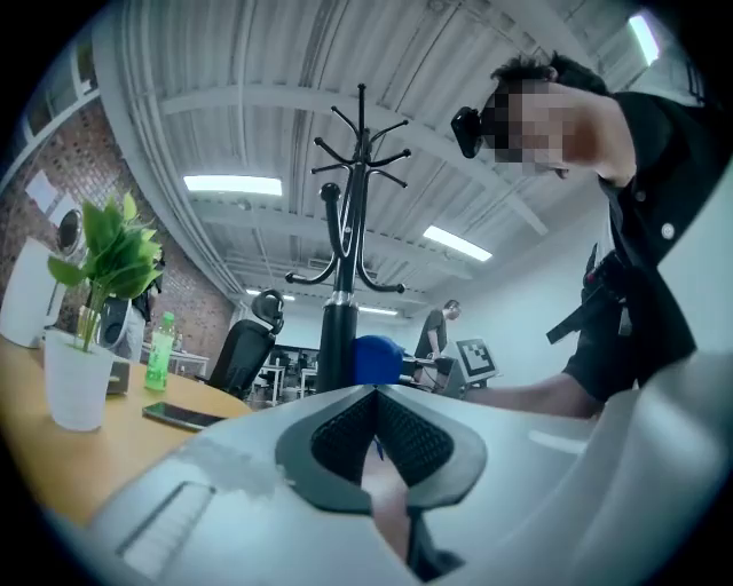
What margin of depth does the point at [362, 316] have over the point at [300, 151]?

My estimate is 3.56 meters.

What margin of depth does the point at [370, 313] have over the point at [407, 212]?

My estimate is 2.77 meters.

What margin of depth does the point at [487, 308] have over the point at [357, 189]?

My estimate is 2.72 meters.

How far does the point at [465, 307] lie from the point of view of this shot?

3.56 meters, roughly.

